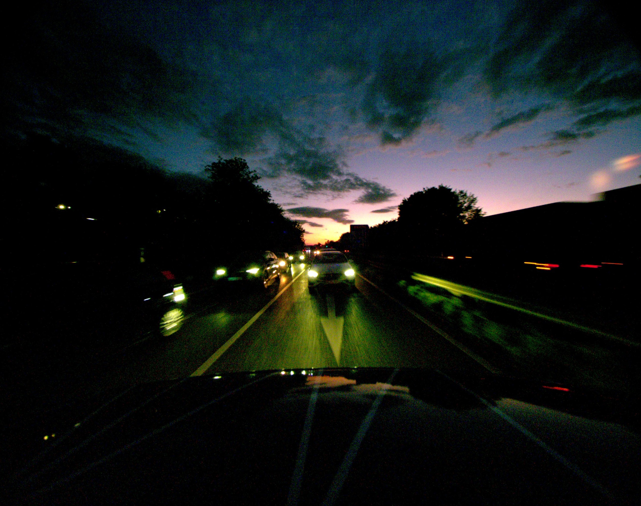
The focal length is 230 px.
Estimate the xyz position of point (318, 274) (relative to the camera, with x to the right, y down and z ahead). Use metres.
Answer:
(-0.13, 0.71, 8.33)

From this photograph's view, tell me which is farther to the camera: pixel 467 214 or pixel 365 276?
pixel 467 214

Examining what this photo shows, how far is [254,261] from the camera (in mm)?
11470

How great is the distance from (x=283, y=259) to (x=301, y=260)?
37.3 ft

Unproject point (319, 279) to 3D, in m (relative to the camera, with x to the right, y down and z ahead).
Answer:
(-0.07, 0.84, 8.00)

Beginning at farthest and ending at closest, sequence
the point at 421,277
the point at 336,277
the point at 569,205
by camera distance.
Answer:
the point at 569,205
the point at 336,277
the point at 421,277

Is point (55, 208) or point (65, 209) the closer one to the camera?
point (55, 208)

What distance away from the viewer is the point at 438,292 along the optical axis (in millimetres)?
6058

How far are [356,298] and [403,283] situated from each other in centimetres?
173

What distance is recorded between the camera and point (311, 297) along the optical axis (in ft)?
25.7

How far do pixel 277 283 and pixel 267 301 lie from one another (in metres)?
4.22

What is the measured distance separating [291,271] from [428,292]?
40.2 feet

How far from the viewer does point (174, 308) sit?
4.17m

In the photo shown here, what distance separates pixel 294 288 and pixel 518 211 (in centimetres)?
1407

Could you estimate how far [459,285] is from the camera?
5.11 meters

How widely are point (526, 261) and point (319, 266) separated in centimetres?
1299

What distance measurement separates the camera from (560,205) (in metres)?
11.1

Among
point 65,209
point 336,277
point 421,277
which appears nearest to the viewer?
point 421,277

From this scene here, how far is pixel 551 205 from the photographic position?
37.8 ft

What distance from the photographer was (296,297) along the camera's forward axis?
26.0 feet

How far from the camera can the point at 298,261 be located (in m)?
29.1

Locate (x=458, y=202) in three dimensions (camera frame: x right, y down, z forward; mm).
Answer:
(21519, -8256, 35301)

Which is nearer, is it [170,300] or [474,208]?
[170,300]
